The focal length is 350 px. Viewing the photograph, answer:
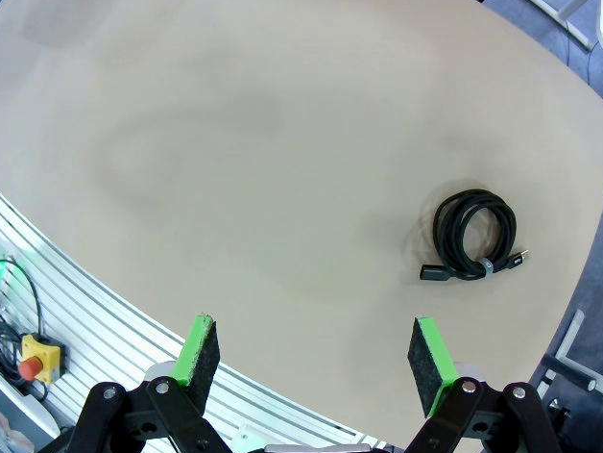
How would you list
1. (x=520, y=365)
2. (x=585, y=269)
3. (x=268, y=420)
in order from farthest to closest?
(x=585, y=269), (x=268, y=420), (x=520, y=365)

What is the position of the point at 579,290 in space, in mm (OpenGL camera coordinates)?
(1283, -288, -1215)

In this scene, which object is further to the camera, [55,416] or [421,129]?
[55,416]

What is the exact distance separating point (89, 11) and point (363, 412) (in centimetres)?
71.1

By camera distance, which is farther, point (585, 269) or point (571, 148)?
point (585, 269)

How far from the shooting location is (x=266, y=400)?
520mm

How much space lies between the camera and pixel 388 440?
1.221 feet

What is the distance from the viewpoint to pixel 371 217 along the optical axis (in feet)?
1.255

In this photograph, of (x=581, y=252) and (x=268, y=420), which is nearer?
(x=581, y=252)

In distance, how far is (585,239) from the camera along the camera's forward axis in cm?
37.2

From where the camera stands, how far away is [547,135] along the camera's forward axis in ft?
1.238

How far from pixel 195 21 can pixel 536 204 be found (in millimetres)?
510

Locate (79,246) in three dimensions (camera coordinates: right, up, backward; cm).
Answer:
(-29.3, -2.5, -39.2)

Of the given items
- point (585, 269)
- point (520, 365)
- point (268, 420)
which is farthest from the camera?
point (585, 269)

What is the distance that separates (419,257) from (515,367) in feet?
0.689

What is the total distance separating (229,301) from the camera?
0.385 m

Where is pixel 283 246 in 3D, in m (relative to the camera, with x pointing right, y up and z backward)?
(-0.020, -0.022, -0.385)

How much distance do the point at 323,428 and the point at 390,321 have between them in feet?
0.906

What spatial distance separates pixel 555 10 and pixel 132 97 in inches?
84.79

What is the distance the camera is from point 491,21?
1.262 feet

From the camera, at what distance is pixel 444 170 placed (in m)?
0.381

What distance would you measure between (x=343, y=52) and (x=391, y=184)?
0.174m

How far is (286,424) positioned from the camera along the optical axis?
51.8 centimetres
